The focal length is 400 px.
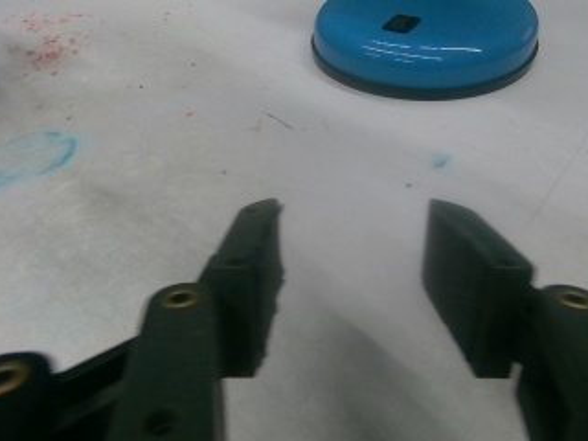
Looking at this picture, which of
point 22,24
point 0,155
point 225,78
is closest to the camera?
point 0,155

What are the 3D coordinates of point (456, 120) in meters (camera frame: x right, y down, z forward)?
(0.085, -0.052, 0.202)

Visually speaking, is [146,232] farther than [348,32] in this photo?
No

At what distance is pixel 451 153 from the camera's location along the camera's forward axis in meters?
0.185

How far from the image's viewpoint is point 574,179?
0.164 m

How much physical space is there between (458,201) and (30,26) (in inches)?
14.94

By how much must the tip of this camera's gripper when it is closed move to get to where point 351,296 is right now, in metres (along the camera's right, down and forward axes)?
(0.004, 0.020, 0.027)

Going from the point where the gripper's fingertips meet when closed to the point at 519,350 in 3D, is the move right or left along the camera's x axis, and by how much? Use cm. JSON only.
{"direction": "right", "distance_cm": 2.5}

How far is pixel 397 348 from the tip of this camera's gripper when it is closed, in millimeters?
39

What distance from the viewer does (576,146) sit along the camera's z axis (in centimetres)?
17.9

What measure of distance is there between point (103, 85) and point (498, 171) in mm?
243

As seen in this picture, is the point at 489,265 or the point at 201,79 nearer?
the point at 489,265

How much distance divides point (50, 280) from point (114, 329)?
0.039 meters

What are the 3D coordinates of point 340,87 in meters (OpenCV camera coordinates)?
(0.028, -0.080, 0.237)

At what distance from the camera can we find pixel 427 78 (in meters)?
0.211

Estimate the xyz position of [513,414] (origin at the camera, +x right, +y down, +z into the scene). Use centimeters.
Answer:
(6.1, 5.4, 10.6)

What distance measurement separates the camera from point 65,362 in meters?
0.120

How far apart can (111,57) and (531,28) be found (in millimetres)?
277

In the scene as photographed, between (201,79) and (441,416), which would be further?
(201,79)

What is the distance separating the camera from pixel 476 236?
8.0 centimetres

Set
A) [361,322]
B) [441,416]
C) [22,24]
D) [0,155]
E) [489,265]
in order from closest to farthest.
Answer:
[489,265], [441,416], [361,322], [0,155], [22,24]

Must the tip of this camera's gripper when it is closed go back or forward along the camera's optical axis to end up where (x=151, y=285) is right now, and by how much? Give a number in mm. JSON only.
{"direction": "forward", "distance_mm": 39}

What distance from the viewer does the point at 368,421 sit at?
0.361 ft

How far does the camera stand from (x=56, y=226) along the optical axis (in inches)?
7.03

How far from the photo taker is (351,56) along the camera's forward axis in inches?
8.88

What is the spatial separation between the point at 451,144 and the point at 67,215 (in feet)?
0.591
